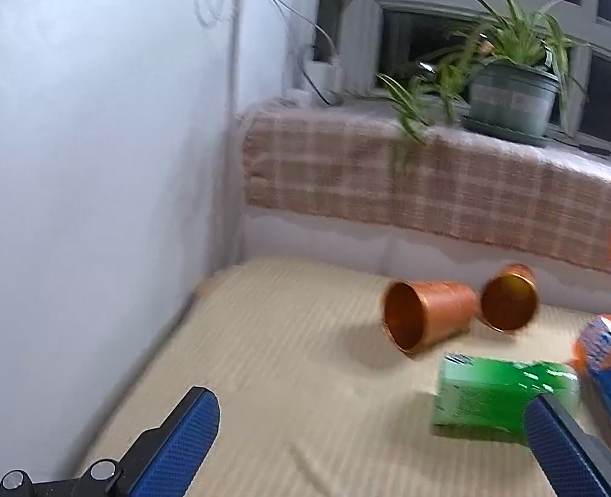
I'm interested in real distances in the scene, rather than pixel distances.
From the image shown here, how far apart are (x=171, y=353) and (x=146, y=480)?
11.77 inches

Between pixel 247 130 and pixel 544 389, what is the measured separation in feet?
1.481

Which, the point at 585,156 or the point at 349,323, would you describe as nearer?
the point at 349,323

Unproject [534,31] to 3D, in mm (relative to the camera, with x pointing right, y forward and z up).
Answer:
(306, 389, 327)

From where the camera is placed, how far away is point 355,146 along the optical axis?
44.3 centimetres

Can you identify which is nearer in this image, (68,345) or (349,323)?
(68,345)

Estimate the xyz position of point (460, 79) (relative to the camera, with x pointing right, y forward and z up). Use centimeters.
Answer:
(16.7, 36.7, 20.0)

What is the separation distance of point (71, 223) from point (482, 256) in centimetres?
46.8

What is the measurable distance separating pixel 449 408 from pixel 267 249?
1.218 feet

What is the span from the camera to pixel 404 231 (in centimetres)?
47.2

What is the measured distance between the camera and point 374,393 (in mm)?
298

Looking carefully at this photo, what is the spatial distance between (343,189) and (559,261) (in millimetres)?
305

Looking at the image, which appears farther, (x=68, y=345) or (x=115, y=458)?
(x=68, y=345)

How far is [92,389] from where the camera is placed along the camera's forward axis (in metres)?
0.309

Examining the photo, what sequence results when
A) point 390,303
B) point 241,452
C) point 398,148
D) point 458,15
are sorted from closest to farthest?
1. point 241,452
2. point 390,303
3. point 398,148
4. point 458,15

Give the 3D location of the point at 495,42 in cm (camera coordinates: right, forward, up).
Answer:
(24.8, 41.1, 30.0)

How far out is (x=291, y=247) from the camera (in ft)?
1.765

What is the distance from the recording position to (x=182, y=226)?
1.445 ft

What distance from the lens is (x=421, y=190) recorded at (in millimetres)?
439

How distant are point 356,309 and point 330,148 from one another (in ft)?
0.662

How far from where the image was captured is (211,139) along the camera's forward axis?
46.1 cm

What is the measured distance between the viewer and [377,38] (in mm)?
1000

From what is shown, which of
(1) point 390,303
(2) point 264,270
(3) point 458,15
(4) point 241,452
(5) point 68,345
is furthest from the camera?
(3) point 458,15
